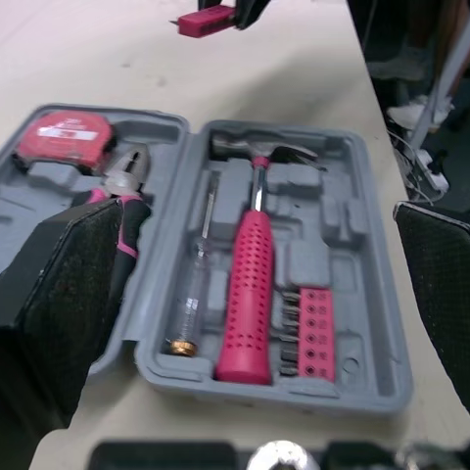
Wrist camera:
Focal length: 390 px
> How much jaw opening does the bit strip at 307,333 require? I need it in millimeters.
The bit strip at 307,333: about 25 mm.
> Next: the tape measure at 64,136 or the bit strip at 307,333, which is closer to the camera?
the bit strip
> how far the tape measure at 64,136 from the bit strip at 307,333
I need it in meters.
Close to 0.205 m.
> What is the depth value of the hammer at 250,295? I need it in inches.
About 7.4 in.
